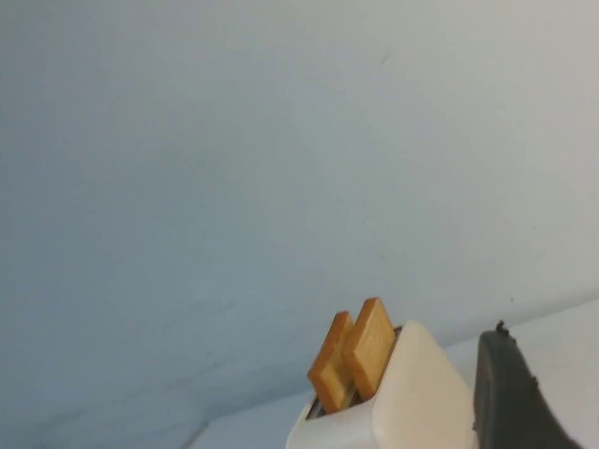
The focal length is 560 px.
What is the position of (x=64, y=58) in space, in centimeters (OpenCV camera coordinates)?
(-33.7, -23.8, 84.9)

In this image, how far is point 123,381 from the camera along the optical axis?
1090mm

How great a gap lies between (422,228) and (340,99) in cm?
22.7

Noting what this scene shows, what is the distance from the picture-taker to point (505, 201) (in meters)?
0.792

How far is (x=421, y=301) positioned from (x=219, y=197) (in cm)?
35.9

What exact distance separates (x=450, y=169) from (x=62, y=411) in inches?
35.04

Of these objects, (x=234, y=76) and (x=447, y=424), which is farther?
(x=234, y=76)

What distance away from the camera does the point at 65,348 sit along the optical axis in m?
1.085

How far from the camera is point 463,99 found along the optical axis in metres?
0.754

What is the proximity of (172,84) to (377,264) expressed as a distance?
15.90 inches

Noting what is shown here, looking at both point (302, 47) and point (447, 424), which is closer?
point (447, 424)

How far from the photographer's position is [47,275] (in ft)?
3.354

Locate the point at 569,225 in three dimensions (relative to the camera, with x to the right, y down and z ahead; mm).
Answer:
(380, 1, 777)

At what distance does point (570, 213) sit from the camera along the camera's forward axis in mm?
770

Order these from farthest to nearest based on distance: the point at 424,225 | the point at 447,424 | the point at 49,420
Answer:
the point at 49,420, the point at 424,225, the point at 447,424

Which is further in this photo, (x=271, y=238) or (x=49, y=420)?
(x=49, y=420)

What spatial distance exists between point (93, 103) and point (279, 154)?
11.13 inches

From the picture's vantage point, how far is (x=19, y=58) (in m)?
0.872

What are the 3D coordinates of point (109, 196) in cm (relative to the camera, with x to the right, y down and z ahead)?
(-30.1, -4.5, 92.8)

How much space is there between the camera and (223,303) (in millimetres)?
977

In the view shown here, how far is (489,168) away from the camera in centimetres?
78.1

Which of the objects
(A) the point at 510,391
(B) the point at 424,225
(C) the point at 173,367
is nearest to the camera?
(A) the point at 510,391

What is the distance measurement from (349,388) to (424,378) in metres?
0.102
